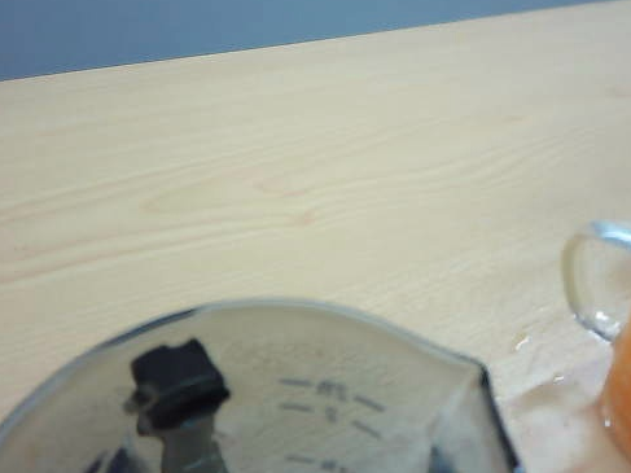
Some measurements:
What's the additional depth of pixel (286,51) compared with pixel (301,329) (meters)? Answer in JSON.
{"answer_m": 0.259}
What's the additional depth of pixel (201,115) compared with pixel (195,220) (meters)? Answer in JSON.
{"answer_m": 0.092}
What's the additional depth of pixel (198,131) compared with pixel (252,214) (meters)? Answer in JSON.
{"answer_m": 0.070}
Is it more than 0.2 meters from the camera to pixel (566,126)? Answer in JSON.
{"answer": true}
